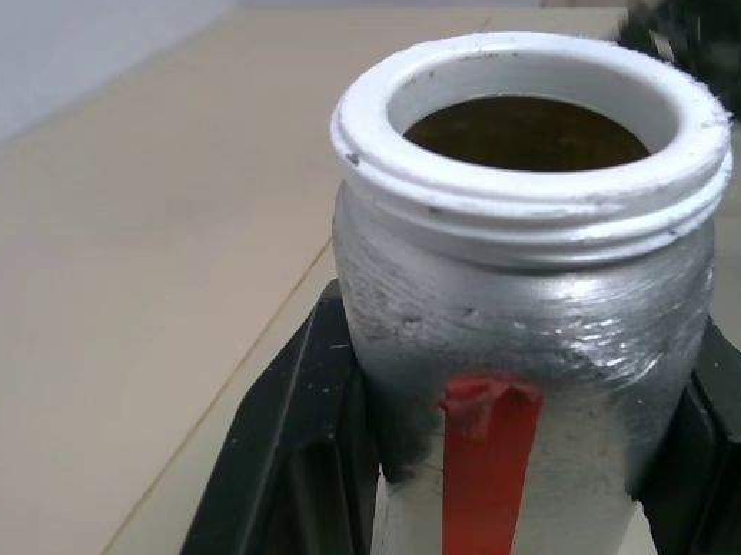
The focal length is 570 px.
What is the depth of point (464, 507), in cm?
6.8
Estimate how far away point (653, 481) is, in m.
0.072
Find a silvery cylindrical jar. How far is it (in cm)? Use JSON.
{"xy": [564, 282], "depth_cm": 5.2}
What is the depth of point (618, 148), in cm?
6.8
